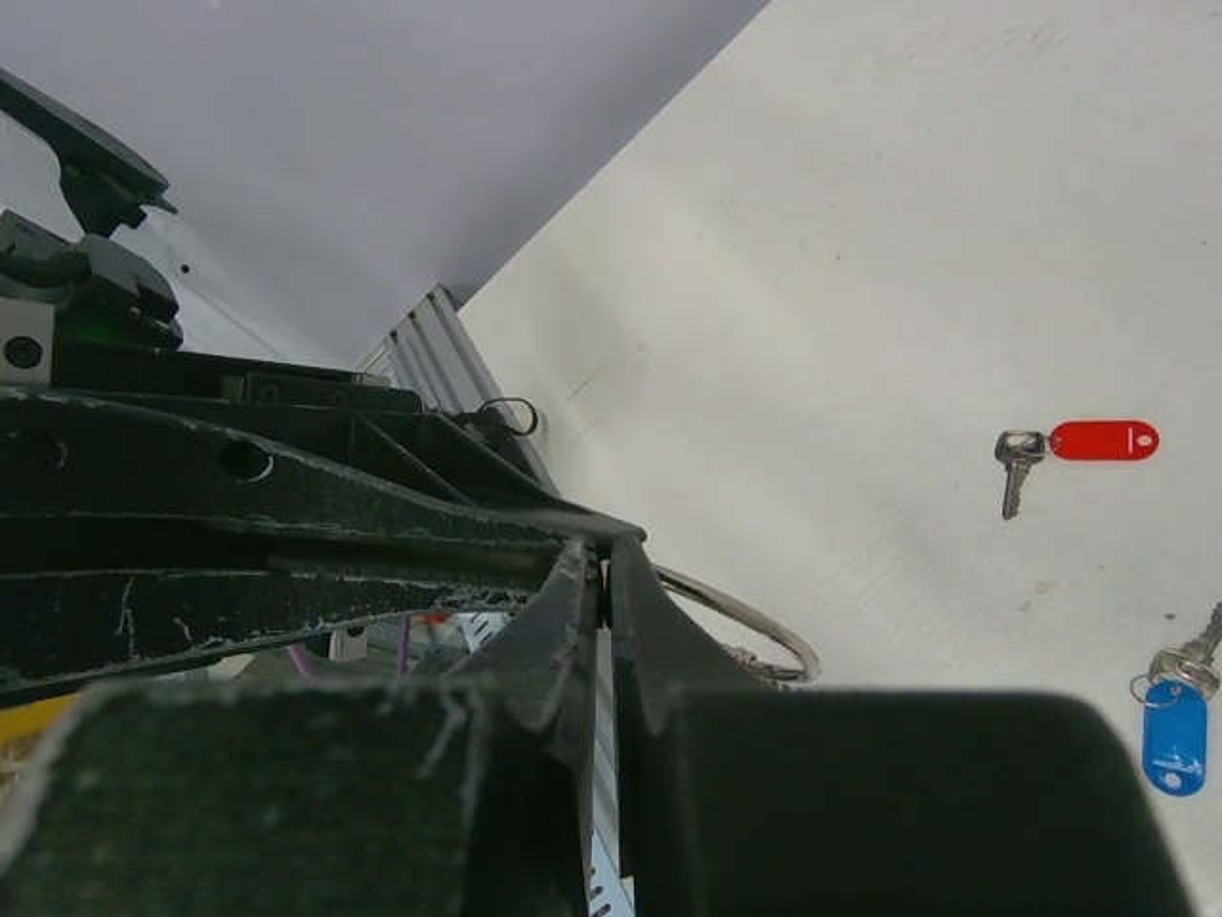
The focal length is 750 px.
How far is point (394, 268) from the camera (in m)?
0.782
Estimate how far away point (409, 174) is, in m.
0.725
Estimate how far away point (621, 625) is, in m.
0.097
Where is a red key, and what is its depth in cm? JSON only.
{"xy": [1079, 440], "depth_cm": 39.8}
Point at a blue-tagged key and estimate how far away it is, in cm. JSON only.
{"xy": [1177, 715], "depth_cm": 32.7}
